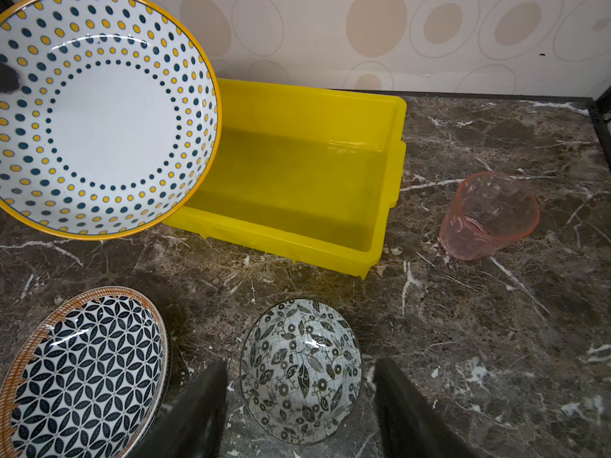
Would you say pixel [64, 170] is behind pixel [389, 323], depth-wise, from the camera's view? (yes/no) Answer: No
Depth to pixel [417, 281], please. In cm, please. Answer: 35.5
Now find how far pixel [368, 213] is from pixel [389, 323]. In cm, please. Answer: 15.2
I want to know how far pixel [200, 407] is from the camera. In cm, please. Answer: 7.1
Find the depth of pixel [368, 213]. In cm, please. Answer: 40.0
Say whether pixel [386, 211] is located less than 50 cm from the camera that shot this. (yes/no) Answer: Yes
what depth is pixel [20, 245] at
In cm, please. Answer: 44.9
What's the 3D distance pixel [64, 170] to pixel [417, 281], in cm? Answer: 41.0
